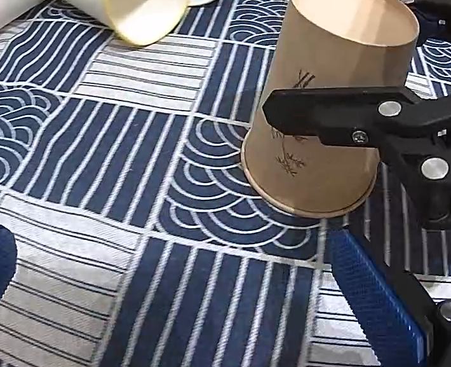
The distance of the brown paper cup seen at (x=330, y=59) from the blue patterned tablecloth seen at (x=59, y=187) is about 0.133 m.
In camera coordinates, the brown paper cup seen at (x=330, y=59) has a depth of 0.122 m.
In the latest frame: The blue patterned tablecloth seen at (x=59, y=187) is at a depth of 0.175 m.
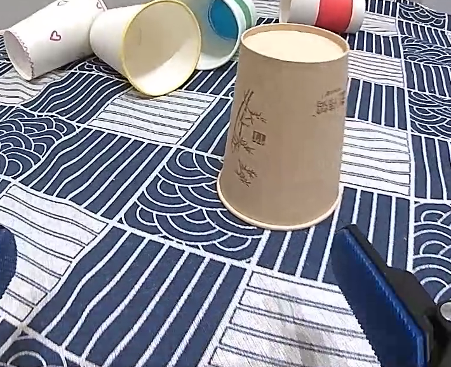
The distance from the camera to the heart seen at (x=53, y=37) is 0.304 m.
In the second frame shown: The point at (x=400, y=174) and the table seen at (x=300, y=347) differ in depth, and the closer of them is the table seen at (x=300, y=347).
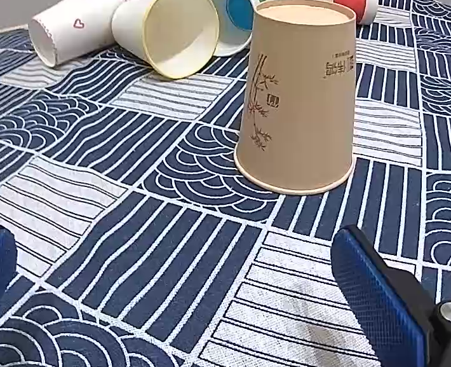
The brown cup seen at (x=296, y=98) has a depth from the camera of 0.175 m.
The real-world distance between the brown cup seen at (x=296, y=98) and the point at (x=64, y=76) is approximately 0.240 m.
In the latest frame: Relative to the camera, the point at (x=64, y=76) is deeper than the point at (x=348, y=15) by 0.154 m.
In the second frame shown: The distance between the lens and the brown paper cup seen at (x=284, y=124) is 0.166 m.
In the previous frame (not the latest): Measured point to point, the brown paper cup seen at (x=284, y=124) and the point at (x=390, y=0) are 0.506 m apart.
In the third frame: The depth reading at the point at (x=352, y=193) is 0.200 m.
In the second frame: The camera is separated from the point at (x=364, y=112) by 0.283 m.
